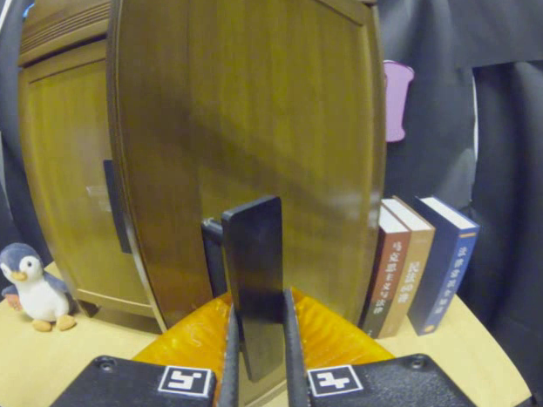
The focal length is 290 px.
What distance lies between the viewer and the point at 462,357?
0.354 metres

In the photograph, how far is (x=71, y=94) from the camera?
0.287 meters

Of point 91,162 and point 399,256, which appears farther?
point 399,256

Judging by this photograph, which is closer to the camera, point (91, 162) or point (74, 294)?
point (91, 162)

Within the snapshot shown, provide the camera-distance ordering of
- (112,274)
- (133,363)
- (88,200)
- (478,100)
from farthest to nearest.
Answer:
1. (478,100)
2. (112,274)
3. (88,200)
4. (133,363)

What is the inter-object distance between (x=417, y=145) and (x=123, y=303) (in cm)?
103.4

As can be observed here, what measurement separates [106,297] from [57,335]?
0.217m

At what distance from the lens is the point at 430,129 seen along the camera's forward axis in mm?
875

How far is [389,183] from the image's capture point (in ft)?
3.177

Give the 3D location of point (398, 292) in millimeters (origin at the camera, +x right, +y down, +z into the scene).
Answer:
(217, 175, 423)

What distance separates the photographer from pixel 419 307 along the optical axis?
0.470m

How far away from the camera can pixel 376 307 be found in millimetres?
437

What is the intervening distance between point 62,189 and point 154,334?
1.272 ft

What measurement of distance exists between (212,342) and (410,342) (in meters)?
0.526

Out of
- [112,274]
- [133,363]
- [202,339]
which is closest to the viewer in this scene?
[133,363]

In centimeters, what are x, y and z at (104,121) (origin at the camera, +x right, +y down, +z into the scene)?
(-21.8, -11.8, 30.3)

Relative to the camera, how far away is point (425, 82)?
81.2 centimetres

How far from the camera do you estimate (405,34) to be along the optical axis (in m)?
0.749

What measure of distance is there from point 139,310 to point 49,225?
240 millimetres

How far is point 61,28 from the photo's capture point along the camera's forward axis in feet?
0.804

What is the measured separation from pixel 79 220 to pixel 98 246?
0.180ft

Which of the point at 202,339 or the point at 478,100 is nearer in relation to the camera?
the point at 202,339

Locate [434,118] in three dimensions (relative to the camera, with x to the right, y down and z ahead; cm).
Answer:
(60.3, -34.1, 85.7)
